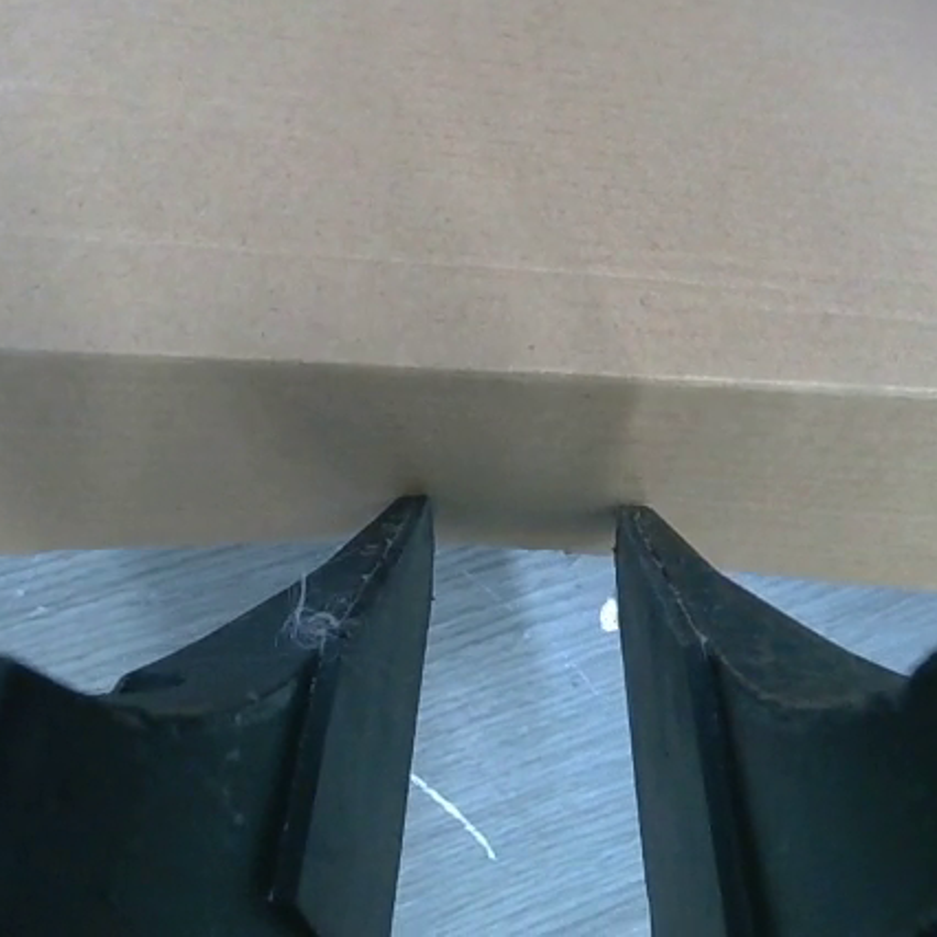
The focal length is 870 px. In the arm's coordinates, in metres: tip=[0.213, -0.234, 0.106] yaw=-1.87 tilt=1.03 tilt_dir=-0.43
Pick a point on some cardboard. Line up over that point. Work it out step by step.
Cardboard: pixel (784, 212)
Where the gripper would land: (515, 511)
Offset right in the picture ≈ 0.041 m
Offset up in the picture ≈ 0.050 m
Picture right, in the arm's axes = (cos(yaw), sin(yaw)) = (cos(-1.87), sin(-1.87)) = (-0.295, -0.956)
Picture up, in the arm's axes = (-sin(yaw), cos(yaw)) = (0.956, -0.295)
Move = offset right × picture right + offset up × picture up = 0.041 × (-0.295, -0.956) + 0.050 × (0.956, -0.295) = (0.036, -0.054) m
Goal = tip + move = (0.213, -0.234) + (0.036, -0.054) = (0.249, -0.288) m
Length of the move = √(0.036² + (-0.054)²) = 0.065 m
Already lined up (within 0.02 m)? 0.065 ≥ 0.02, so no
